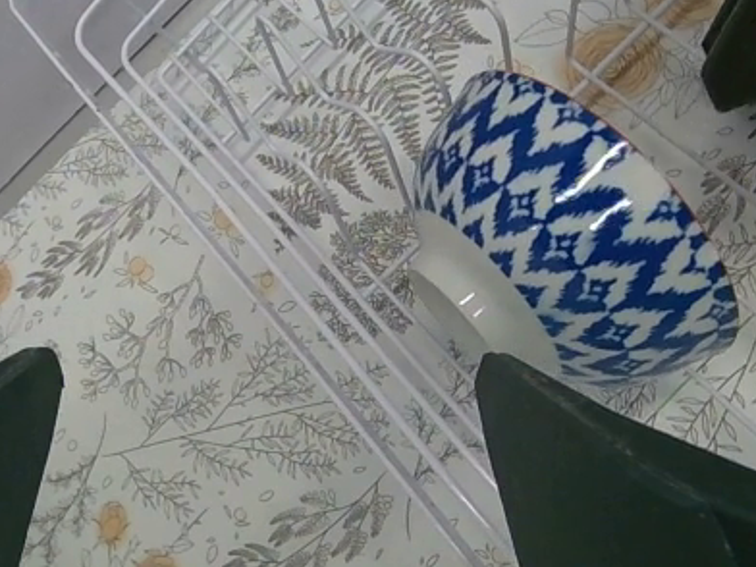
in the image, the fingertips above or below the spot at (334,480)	above
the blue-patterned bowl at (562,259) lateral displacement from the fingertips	right 3 inches
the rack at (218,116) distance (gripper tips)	11 inches
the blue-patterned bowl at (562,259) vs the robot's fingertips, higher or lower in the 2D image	higher
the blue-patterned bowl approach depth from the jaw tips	2 inches
